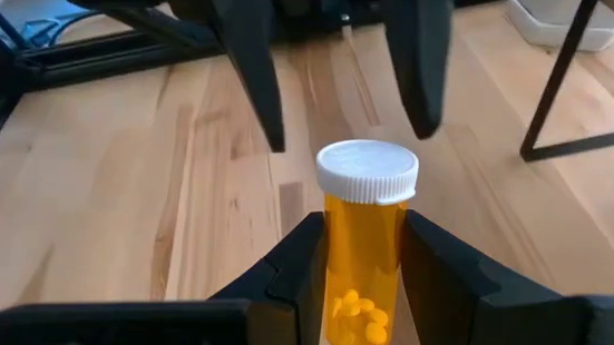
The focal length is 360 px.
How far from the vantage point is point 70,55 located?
0.480 m

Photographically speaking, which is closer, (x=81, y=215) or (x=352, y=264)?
(x=352, y=264)

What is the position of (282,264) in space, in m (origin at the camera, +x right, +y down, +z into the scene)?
(-0.005, 0.018, 0.072)

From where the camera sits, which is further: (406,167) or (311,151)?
(311,151)

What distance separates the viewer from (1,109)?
1.472 ft

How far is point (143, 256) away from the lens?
291 millimetres

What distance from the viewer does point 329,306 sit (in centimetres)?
10.5

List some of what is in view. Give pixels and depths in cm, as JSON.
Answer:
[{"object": "orange medicine bottle", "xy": [364, 264], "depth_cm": 9.5}, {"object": "black shelf legs", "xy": [564, 65], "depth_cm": 21.0}]

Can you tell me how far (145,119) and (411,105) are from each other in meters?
0.358

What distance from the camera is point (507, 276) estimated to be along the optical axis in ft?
0.210

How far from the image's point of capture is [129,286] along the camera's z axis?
27.6 centimetres

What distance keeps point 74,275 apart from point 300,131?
0.217 m

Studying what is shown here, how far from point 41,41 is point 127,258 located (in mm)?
424

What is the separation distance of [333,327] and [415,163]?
0.176ft

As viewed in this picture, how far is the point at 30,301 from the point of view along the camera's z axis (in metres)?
0.284

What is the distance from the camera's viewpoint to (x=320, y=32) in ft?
1.413

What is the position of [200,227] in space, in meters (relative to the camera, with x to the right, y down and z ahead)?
(-0.085, 0.044, 0.298)

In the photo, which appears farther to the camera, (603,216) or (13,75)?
(13,75)
